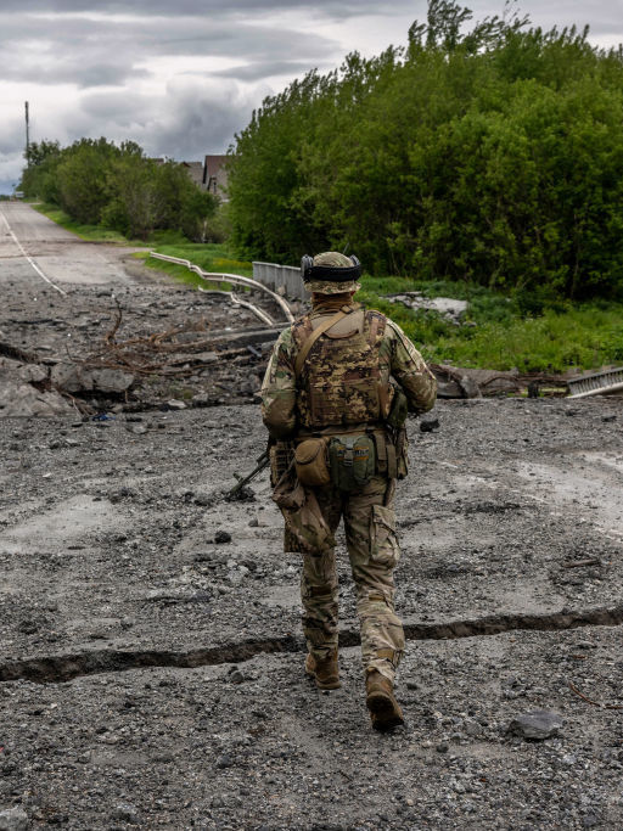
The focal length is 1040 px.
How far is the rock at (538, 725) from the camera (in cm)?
382.6
